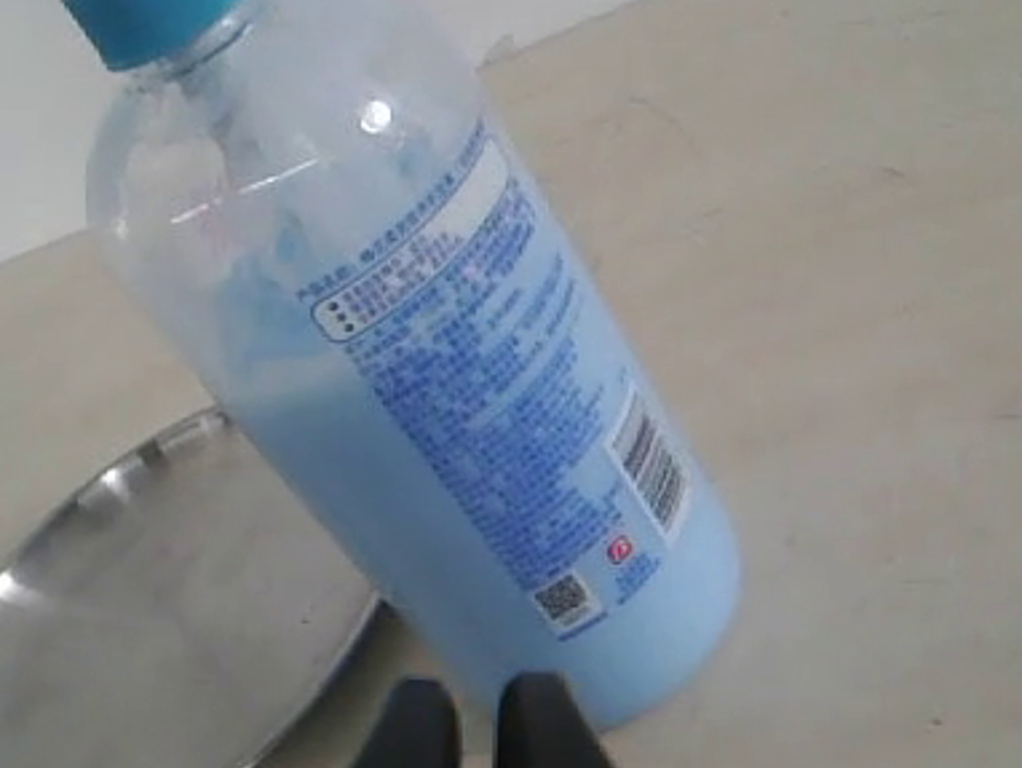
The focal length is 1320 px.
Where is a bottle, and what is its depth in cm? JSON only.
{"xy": [317, 204], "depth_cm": 22.8}
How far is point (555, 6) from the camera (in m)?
0.59
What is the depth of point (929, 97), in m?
0.43
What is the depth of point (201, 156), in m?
0.23
